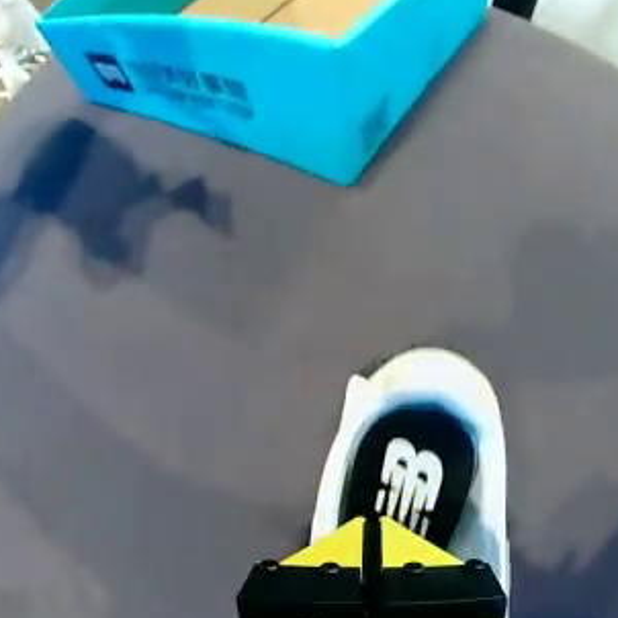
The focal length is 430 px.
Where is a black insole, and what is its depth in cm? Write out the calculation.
Location: (412, 471)
Endpoints: (354, 454), (471, 484)
Apparent size = √((471 - 354)² + (484 - 454)²) = 121 px
Real size ≈ 5.7 cm
Depth = focal length × real size / apparent size = 430 × 5.7 / 121 = 20.3 cm
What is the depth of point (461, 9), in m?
0.29
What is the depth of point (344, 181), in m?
0.31
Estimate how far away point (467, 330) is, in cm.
29.5
